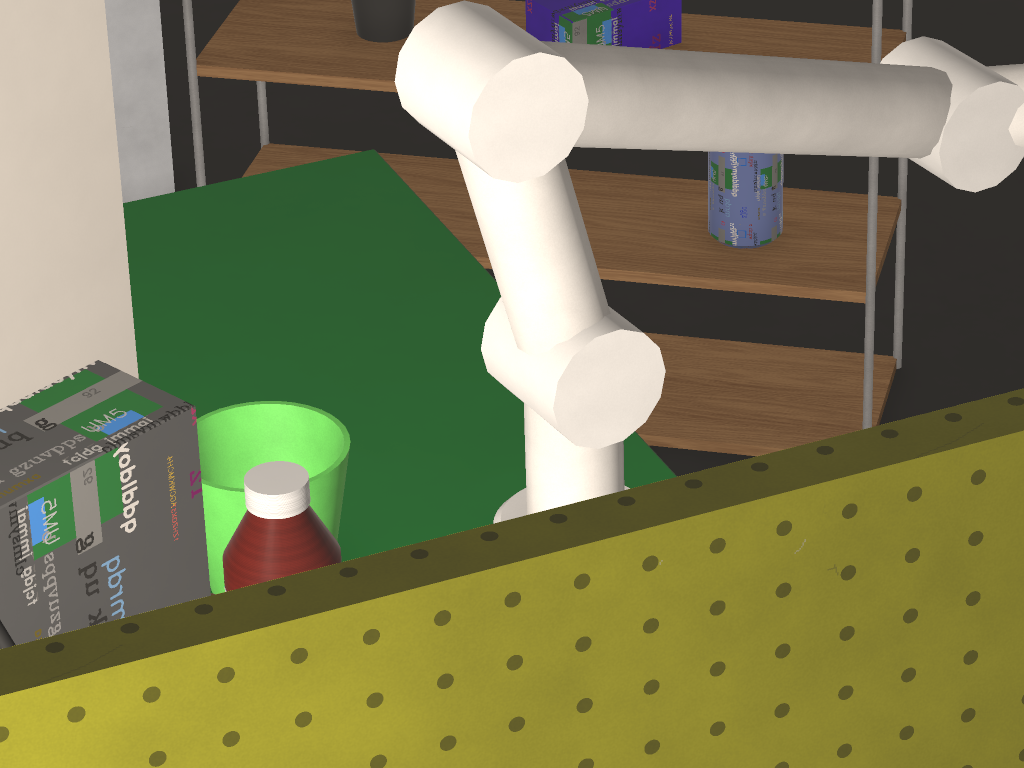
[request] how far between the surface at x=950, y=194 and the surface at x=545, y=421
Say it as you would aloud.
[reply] Eight feet
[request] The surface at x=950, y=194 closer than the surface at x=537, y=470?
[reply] No
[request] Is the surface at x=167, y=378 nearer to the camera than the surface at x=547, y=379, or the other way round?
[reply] The surface at x=547, y=379
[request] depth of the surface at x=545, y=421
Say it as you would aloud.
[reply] Six feet
